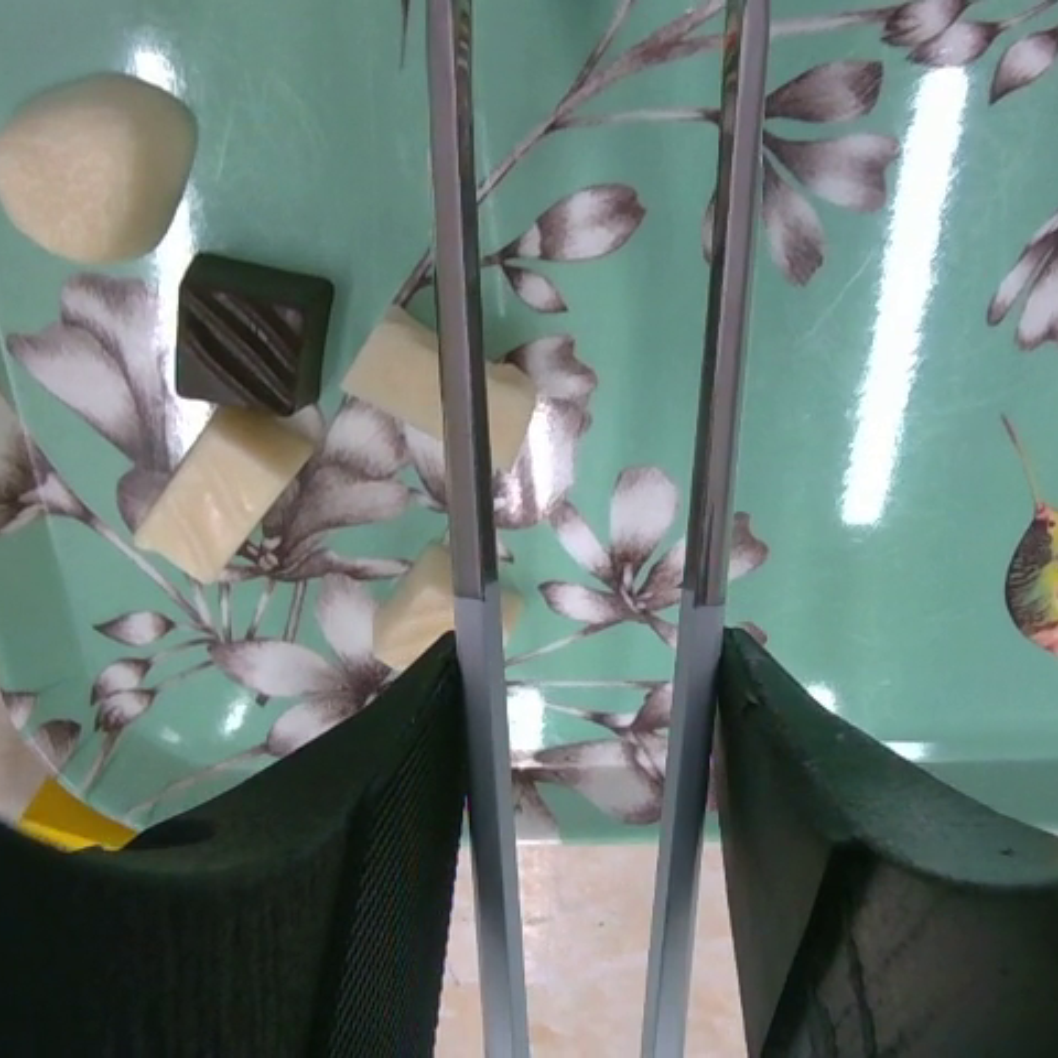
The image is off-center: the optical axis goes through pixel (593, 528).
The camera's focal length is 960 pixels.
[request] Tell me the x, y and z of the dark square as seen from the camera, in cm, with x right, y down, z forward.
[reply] (-6.2, -4.0, 17.4)
